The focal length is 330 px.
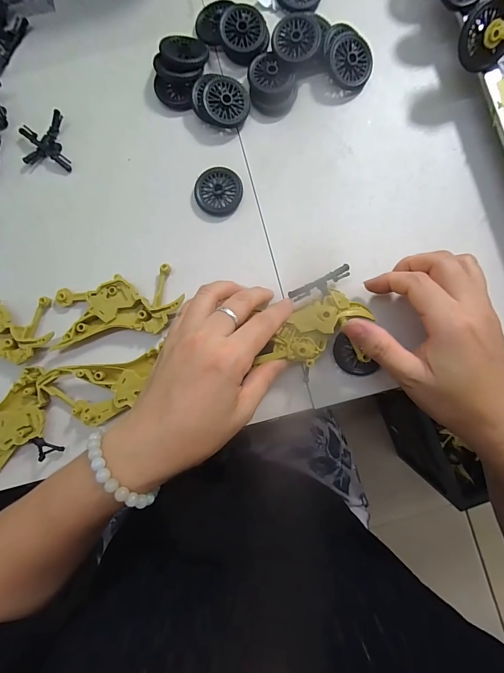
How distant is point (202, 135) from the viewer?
268mm

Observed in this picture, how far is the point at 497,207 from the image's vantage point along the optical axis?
0.259 meters

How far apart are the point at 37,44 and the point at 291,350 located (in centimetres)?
33.2

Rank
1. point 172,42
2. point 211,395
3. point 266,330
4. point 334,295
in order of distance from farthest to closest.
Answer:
point 172,42, point 334,295, point 266,330, point 211,395

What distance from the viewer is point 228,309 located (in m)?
0.209

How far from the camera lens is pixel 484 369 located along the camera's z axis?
194 mm

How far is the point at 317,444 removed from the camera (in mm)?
390

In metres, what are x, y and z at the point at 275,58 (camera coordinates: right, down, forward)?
(0.018, -0.218, 0.257)

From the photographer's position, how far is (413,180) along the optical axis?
0.263 metres

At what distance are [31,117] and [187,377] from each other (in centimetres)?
26.1

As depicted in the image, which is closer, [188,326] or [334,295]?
[188,326]

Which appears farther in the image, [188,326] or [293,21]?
[293,21]

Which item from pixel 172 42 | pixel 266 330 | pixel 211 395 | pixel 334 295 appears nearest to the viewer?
pixel 211 395

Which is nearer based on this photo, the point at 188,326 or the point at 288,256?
the point at 188,326

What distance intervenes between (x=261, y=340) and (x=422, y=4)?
1.029ft

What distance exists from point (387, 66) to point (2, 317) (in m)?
0.368

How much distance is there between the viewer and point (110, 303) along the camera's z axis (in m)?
0.253

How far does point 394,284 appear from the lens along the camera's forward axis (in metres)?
0.223

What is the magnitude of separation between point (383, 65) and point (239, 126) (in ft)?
0.422

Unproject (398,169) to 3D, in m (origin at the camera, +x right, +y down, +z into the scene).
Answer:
(0.118, -0.134, 0.264)

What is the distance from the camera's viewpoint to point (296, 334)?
0.776 feet

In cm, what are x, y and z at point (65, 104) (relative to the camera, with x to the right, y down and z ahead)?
(-15.4, -19.2, 27.0)

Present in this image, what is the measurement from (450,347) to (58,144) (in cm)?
32.8
